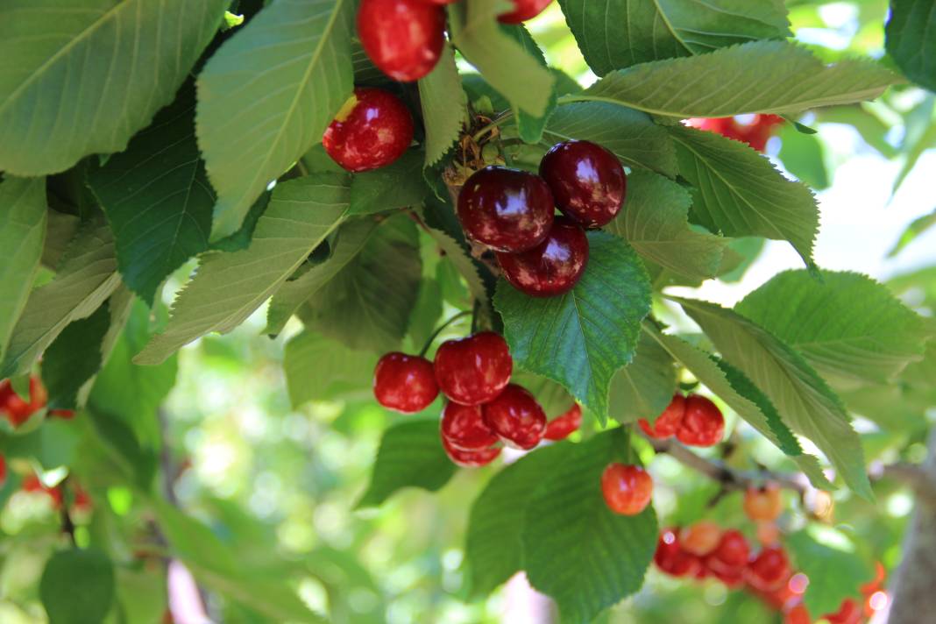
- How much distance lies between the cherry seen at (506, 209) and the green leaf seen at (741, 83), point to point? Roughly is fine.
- 7cm.
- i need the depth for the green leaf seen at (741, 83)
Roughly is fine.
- 36cm.
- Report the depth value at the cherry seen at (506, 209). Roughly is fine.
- 36cm.
